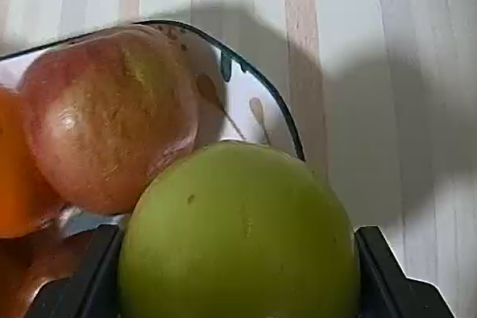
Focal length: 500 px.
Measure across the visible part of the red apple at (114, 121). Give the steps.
Actual span: about 5.9 cm
Opposite edges: (31, 153), (197, 91)
Span in the image = sqrt((197 - 31)^2 + (153 - 91)^2) = 177 px
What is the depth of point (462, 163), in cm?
16.9
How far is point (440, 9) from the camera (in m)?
0.184
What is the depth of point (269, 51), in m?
0.205
